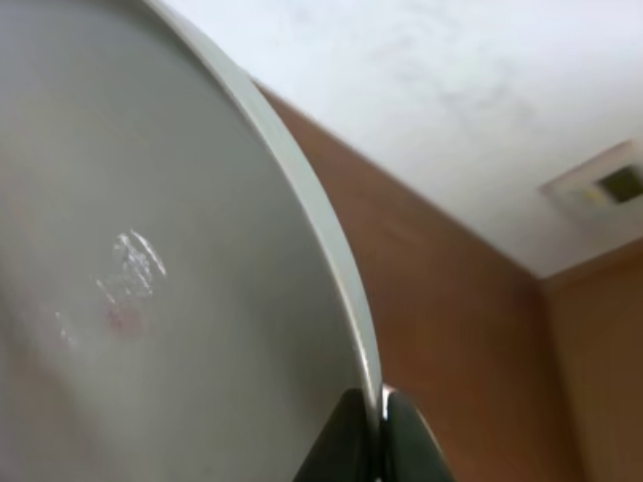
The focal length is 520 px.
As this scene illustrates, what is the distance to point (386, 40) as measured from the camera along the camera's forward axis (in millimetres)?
531

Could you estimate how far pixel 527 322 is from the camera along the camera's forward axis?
2.556ft

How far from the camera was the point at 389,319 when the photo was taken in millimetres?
551

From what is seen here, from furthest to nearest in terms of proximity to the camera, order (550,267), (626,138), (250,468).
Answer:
(550,267)
(626,138)
(250,468)

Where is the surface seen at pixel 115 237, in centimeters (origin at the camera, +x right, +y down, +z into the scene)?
(-5.1, -0.1, 13.3)

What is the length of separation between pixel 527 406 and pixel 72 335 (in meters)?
0.653

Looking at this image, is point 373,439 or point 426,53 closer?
point 373,439

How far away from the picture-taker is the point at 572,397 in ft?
2.490

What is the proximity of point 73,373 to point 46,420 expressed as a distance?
2.2 centimetres

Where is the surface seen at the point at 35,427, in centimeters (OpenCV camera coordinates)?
(-8.3, 5.5, 16.1)

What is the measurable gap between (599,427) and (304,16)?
2.231 feet

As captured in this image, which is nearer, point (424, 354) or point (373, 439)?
point (373, 439)

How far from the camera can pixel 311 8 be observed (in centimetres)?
50.6

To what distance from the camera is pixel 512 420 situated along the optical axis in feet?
2.047

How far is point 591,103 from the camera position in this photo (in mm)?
583

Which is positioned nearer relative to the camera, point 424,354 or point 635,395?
point 424,354

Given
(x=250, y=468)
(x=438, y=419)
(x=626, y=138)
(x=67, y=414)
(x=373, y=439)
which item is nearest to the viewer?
(x=373, y=439)

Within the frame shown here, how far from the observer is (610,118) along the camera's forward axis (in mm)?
598

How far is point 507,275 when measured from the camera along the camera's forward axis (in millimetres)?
801

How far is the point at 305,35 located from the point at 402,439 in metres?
0.519

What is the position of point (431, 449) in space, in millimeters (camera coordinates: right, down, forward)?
(15, 29, 70)

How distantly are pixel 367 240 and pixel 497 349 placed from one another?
25.2 cm

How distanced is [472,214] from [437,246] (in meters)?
0.107
